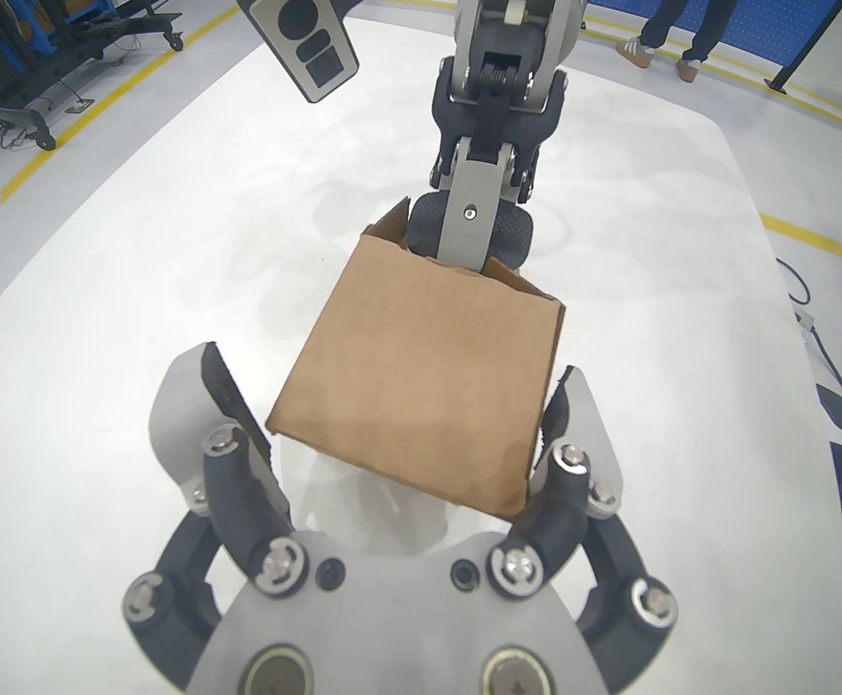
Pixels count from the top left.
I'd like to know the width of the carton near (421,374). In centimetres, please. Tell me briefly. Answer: Edge to edge, the carton near (421,374) spans 8.0cm.
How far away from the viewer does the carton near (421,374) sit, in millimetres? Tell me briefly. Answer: The z-distance from the camera to the carton near (421,374) is 102mm.
